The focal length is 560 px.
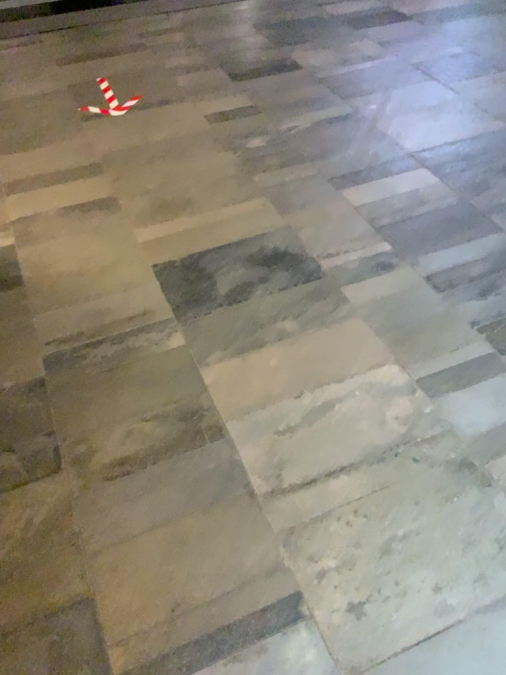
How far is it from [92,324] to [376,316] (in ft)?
3.25

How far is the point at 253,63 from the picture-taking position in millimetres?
3477

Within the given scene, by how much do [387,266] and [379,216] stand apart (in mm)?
323

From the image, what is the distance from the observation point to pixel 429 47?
360cm

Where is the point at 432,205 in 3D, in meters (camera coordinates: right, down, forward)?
(0.77, -0.53, 2.39)

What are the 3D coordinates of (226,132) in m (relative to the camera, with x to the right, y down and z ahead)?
(-0.13, -1.03, 2.90)

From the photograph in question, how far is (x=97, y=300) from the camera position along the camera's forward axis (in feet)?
6.68

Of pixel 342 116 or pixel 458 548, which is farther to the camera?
pixel 342 116

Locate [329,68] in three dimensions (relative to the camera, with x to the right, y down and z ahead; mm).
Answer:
(474, -1600, 3422)

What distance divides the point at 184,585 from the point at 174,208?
1.59 meters

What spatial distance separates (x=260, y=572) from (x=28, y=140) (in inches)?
98.2

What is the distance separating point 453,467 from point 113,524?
0.93 meters

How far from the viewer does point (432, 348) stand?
184 centimetres

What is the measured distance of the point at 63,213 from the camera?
2.42m

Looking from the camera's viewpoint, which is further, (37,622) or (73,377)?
(73,377)

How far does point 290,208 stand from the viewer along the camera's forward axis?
2.41 m

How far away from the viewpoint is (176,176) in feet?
8.53

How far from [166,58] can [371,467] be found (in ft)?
9.97

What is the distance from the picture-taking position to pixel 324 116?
119 inches

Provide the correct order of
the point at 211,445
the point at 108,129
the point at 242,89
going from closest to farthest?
the point at 211,445, the point at 108,129, the point at 242,89

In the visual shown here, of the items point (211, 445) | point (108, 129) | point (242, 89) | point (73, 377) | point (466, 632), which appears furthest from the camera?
point (242, 89)

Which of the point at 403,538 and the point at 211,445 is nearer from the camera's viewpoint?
the point at 403,538

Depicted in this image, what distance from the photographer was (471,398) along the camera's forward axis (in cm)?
167
